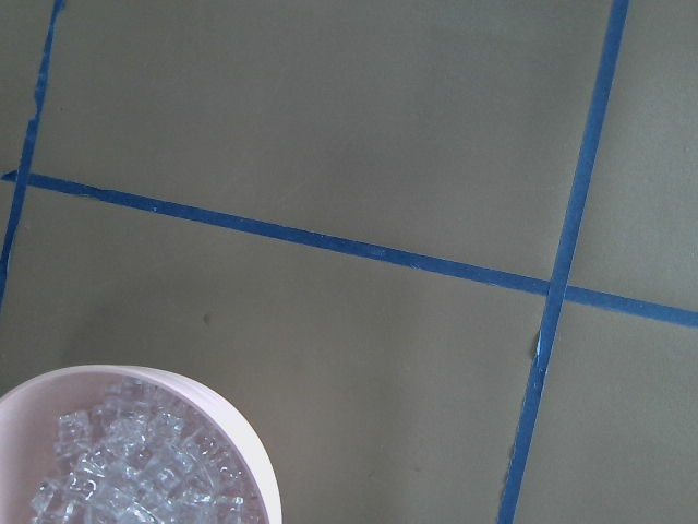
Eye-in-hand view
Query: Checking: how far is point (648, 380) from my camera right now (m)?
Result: 0.328 m
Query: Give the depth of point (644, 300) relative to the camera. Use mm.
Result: 329 mm
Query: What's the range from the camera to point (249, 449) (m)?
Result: 0.281 m
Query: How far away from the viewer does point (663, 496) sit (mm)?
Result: 325 mm
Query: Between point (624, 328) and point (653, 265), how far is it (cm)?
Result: 4.5 cm
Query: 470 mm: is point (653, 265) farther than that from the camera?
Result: no
